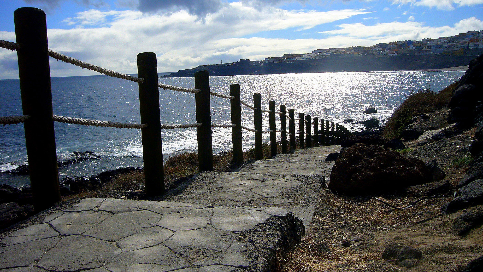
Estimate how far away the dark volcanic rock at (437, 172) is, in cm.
377.1
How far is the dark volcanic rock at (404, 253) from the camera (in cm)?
199.4
